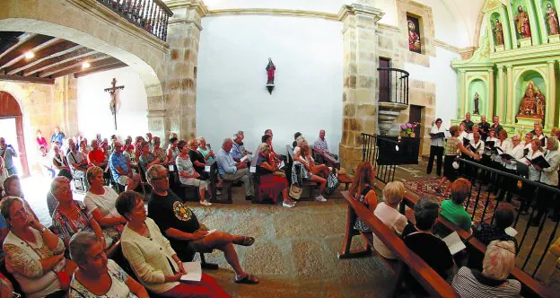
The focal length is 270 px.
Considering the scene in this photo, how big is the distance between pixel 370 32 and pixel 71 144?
729cm

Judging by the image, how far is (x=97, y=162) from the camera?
5.23 metres

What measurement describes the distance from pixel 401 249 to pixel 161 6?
6.53m

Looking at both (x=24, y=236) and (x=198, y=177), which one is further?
(x=198, y=177)

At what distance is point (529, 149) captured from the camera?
15.9 feet

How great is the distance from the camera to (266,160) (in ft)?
15.3

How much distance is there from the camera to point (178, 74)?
262 inches

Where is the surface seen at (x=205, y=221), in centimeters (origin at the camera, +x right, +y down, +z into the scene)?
(-110, 108, 406)

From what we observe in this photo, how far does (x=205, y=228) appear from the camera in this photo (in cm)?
268

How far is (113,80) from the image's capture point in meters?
7.84

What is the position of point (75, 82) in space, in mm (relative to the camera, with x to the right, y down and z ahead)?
(-6647, -2177, 8875)

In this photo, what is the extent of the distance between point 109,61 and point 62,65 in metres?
1.37

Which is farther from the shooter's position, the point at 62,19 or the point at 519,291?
the point at 62,19

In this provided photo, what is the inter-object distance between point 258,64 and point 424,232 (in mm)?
6185

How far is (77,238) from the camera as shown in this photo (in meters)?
1.39

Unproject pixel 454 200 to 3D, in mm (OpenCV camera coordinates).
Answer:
(1716, 507, 2680)

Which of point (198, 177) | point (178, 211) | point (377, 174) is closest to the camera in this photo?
point (178, 211)

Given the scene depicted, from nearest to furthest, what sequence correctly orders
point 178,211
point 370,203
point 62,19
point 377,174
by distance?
1. point 178,211
2. point 370,203
3. point 62,19
4. point 377,174

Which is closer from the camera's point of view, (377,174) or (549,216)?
(549,216)

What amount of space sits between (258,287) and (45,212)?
14.4 feet

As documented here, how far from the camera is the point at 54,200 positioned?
2750 millimetres

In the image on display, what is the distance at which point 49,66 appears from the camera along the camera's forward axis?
690 cm

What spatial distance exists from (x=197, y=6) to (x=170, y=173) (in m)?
4.17
